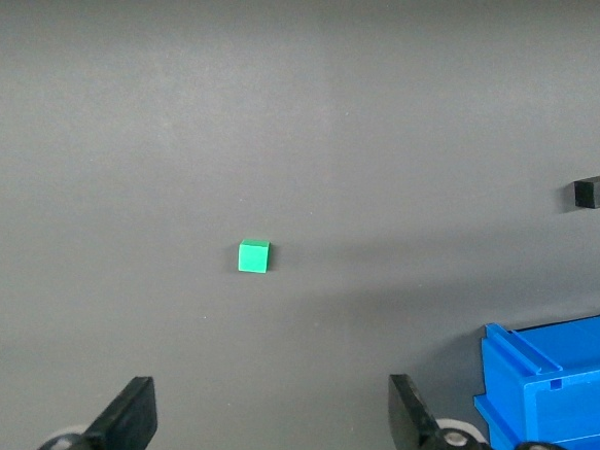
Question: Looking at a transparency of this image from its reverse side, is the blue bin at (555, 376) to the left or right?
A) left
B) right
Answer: A) left

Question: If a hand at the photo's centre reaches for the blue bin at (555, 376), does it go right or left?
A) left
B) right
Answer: B) right

